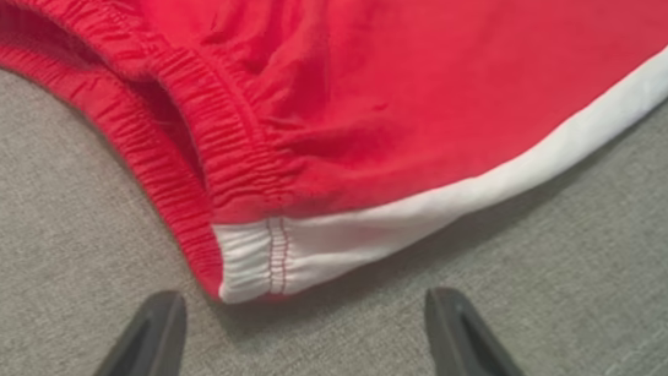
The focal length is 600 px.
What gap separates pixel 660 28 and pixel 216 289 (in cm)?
18.6

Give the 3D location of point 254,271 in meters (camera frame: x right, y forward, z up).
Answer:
(-0.018, 0.135, -0.019)

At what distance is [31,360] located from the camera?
0.464ft

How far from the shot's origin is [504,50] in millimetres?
213

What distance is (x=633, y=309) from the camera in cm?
16.7

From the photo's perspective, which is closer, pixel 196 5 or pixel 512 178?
pixel 512 178

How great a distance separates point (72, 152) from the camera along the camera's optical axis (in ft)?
0.62

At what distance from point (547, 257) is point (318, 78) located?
0.08 metres

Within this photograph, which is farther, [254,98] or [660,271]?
[660,271]

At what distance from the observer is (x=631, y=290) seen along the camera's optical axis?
6.69 inches

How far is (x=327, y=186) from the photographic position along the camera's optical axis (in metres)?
0.14

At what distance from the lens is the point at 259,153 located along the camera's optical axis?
13.5 centimetres

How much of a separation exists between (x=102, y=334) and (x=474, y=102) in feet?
0.42

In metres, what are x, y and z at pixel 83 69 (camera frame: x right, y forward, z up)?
(-0.084, 0.205, 0.040)

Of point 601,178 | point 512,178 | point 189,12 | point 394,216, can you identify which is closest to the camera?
point 394,216

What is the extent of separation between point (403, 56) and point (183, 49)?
0.253 ft

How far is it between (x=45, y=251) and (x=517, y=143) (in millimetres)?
137

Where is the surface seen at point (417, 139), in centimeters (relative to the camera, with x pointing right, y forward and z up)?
(2.4, 17.7, 1.4)

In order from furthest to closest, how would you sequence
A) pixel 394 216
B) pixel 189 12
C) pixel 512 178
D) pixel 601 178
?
pixel 189 12
pixel 601 178
pixel 512 178
pixel 394 216

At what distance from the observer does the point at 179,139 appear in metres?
0.18

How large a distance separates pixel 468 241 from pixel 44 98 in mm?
149

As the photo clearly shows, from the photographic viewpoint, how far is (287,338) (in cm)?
15.1

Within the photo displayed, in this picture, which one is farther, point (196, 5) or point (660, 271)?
point (196, 5)
